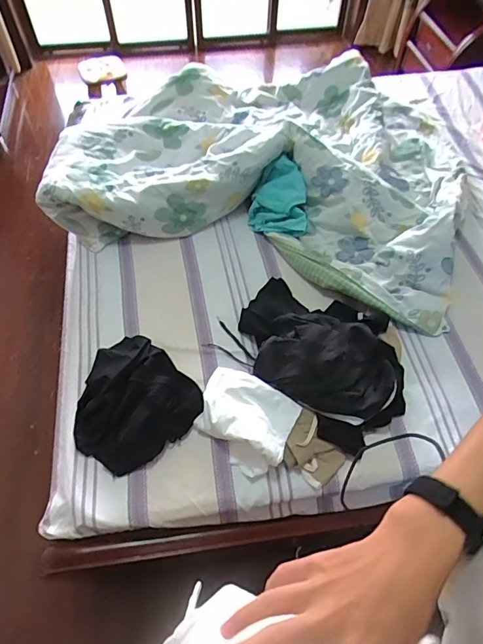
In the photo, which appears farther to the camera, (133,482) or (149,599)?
(149,599)

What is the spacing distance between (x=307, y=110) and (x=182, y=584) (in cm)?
191.3

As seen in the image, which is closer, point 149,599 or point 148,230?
point 148,230

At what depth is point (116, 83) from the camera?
2.483m

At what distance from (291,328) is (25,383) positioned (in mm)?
1080

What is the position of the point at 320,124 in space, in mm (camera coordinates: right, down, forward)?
(314, -789, 1771)

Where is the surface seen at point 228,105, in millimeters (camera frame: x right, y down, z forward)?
(-54, -881, 1803)

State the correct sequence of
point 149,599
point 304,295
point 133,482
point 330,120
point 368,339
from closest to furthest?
point 133,482 → point 368,339 → point 304,295 → point 149,599 → point 330,120

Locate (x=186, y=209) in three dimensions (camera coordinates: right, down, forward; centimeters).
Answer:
(-17.6, -35.6, 141.1)

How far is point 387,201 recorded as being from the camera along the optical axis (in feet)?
4.657

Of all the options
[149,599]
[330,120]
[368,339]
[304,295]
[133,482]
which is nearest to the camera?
[133,482]

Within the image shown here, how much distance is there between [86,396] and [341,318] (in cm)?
73.0

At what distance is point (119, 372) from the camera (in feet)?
3.715

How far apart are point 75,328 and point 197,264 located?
1.366 ft

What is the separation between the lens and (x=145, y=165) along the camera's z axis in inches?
59.92

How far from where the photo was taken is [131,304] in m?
1.306

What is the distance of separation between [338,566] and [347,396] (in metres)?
0.753

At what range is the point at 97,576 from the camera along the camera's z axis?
1545mm

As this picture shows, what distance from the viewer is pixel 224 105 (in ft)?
5.877

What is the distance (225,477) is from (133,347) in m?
0.408

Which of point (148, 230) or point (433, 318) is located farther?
point (148, 230)

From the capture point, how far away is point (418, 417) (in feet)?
3.812

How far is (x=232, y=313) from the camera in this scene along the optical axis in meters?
1.315
